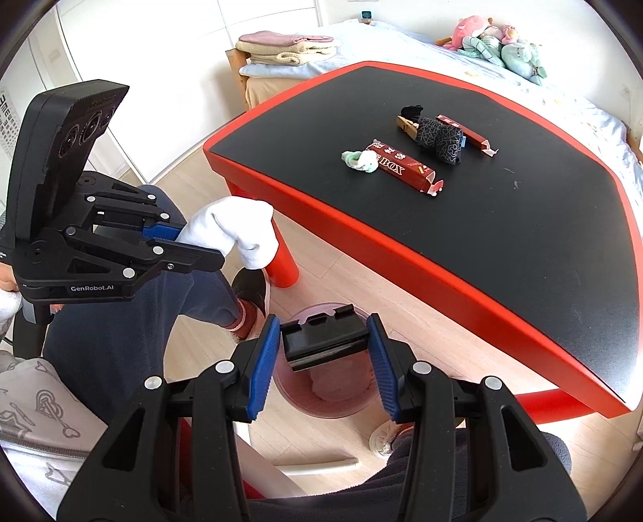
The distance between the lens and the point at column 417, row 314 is 61.9 cm.
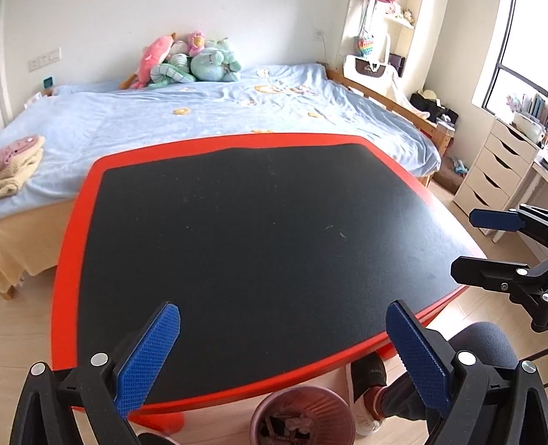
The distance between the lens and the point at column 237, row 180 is 45.2 cm.
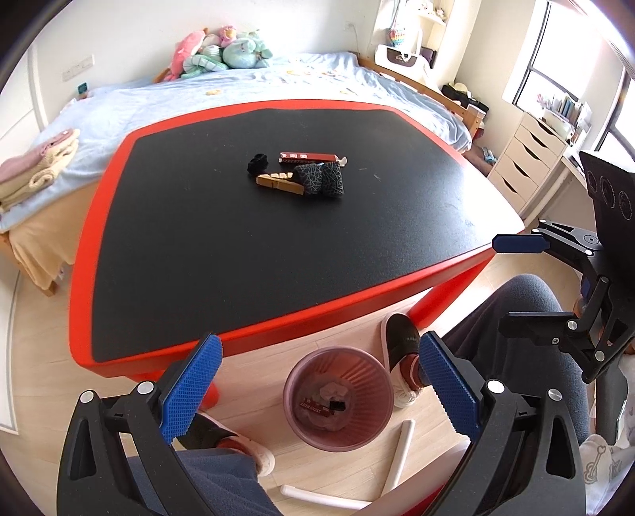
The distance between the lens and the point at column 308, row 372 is 52.6 cm.
